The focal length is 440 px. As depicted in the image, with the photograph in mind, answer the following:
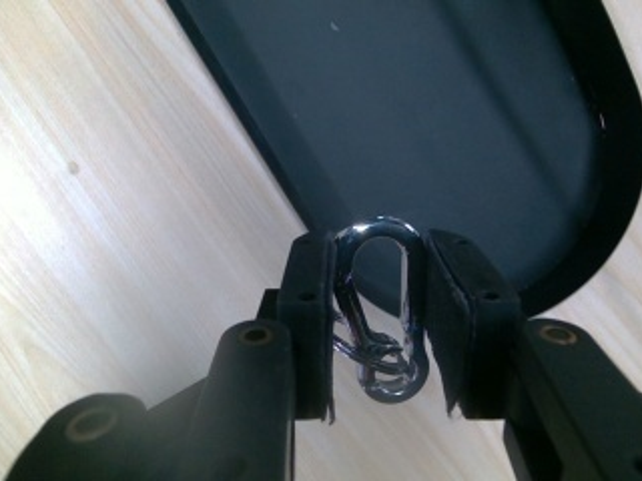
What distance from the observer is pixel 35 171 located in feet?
0.742

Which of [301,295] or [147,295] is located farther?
[147,295]

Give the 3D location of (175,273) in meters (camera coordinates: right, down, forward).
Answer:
(-0.076, 0.017, 0.232)

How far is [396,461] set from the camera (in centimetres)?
24.7

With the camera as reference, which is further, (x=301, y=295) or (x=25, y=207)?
(x=25, y=207)

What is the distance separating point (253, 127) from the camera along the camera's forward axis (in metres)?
0.219

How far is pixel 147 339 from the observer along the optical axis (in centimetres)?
23.8

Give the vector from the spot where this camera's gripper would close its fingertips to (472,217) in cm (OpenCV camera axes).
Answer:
(6.4, -1.8, 10.9)

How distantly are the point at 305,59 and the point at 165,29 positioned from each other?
7.0 centimetres

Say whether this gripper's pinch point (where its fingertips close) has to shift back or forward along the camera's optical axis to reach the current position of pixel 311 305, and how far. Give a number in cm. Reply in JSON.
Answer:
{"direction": "back", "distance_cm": 3.6}

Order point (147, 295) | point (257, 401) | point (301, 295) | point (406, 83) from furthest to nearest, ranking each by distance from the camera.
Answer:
point (147, 295) → point (406, 83) → point (301, 295) → point (257, 401)

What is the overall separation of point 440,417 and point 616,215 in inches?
5.54

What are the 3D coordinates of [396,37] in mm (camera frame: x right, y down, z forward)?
(37, -98, 209)

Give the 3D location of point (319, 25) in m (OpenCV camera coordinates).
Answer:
(0.000, -0.104, 0.209)

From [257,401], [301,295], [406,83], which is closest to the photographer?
[257,401]

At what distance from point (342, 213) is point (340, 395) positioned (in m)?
0.101

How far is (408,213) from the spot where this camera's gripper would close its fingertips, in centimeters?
11.6

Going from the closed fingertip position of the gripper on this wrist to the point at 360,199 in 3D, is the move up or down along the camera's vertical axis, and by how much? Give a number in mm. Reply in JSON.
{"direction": "up", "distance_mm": 27}

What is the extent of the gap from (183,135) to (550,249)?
0.197m

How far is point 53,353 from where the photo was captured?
240 millimetres

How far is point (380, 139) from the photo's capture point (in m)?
0.217

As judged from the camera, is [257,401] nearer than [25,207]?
Yes

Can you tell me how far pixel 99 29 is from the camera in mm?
216

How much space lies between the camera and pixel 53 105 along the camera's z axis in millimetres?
222

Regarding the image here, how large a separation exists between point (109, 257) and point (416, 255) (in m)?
0.184

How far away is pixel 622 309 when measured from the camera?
0.228 m

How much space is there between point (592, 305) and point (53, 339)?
0.291m
